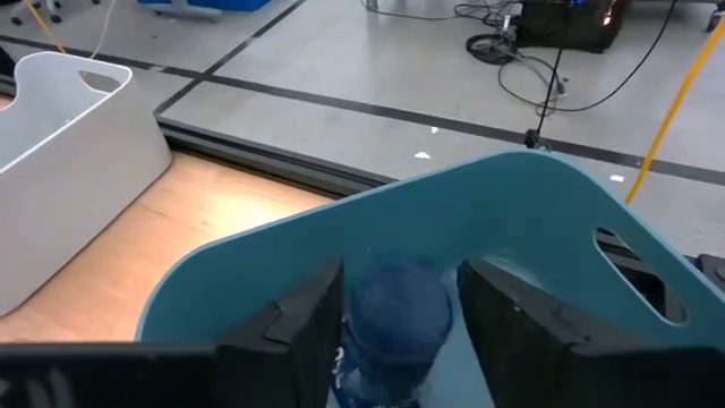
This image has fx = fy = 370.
<question>What's the depth to the spot at pixel x=32, y=313?</question>
<answer>Maybe 24.3cm.</answer>
<question>Does the spot at pixel x=354, y=33 lie beyond 120cm of the camera?</question>
<answer>yes</answer>
<question>what is distance of the spot at pixel x=118, y=290 to the camera</question>
<answer>I'd estimate 24.7cm.</answer>
<question>What is the true 3D distance from the spot at pixel x=685, y=61 to the spot at pixel x=354, y=33?</question>
<answer>Around 170.5cm.</answer>
<question>Estimate the distance from the camera to the spot at pixel x=685, y=61.</question>
<answer>167.3cm.</answer>
